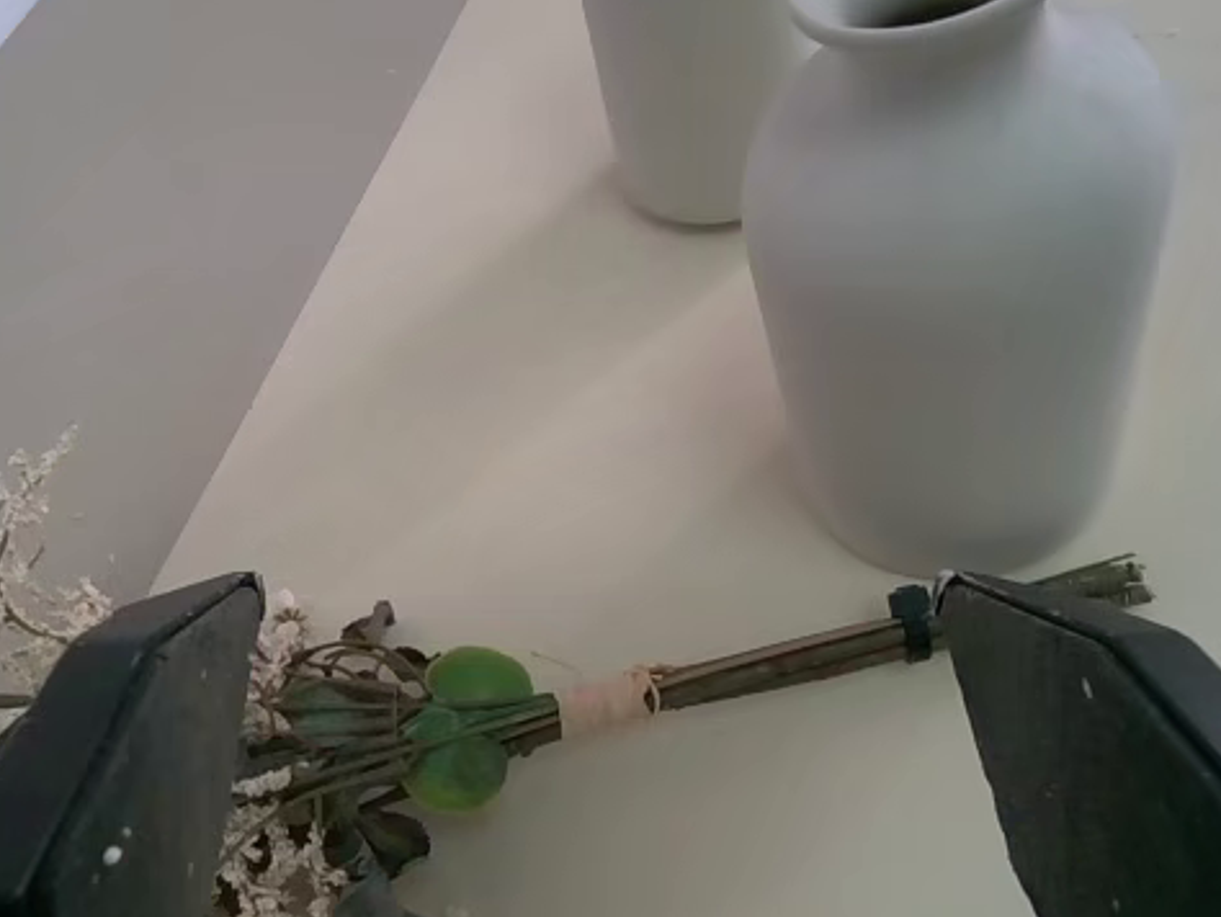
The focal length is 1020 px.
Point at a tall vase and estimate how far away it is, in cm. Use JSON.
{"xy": [959, 173], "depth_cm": 16.7}
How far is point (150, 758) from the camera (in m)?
0.07
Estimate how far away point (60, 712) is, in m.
0.07
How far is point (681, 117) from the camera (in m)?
0.31
